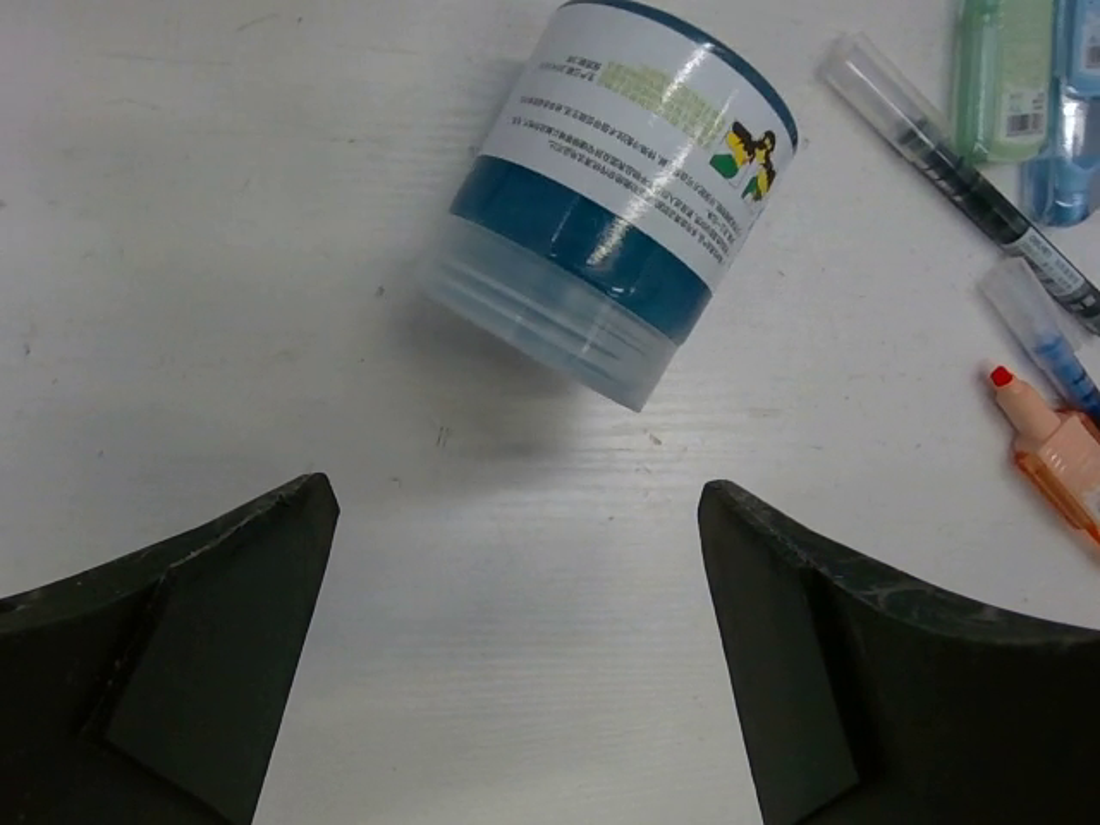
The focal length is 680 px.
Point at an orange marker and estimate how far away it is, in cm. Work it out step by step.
Position in the image: (1056, 446)
Edge pixels: (1027, 474), (1089, 419)
Apparent size = √((1089 − 1027)² + (474 − 419)²) = 83 px
Physical size ≈ 2.7 cm
Depth = focal length × physical size / apparent size = 680 × 2.7 / 83 = 22.1 cm
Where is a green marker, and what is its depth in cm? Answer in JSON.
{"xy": [1006, 35], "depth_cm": 19.1}
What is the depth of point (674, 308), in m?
0.145
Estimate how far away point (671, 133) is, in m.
0.131
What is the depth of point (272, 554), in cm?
12.0
